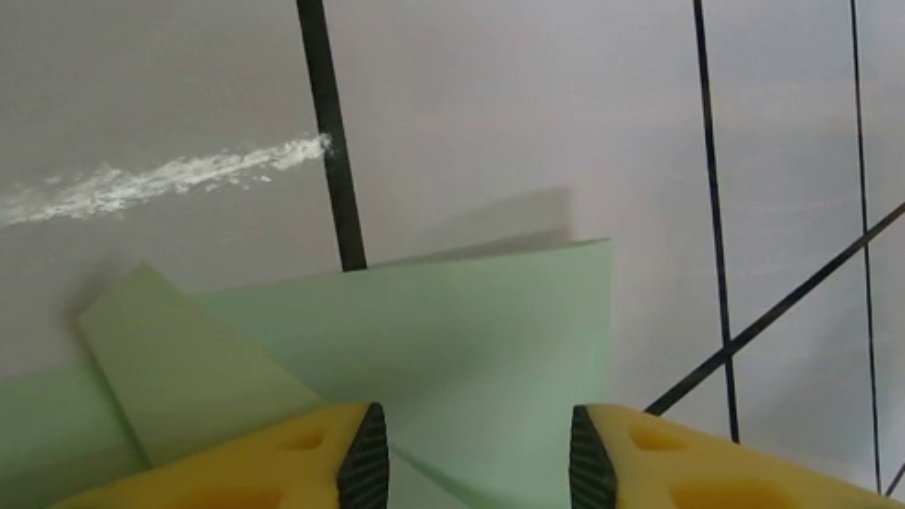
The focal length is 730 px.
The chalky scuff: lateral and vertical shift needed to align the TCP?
The offset is 0.037 meters to the left and 0.036 meters up.
